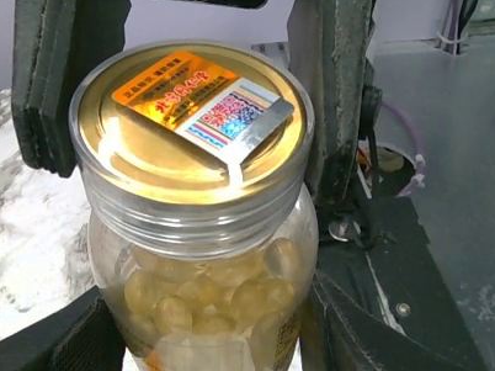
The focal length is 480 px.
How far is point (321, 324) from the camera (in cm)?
11.0
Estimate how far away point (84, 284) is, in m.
0.44
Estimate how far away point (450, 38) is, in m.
0.71
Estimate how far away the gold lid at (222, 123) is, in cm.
7.5
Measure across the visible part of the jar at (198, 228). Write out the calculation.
Physical size ~ 4.9 cm
Edge pixels: (89, 245), (314, 211)
Apparent size = sqrt((314 - 89)**2 + (245 - 211)**2) = 228 px
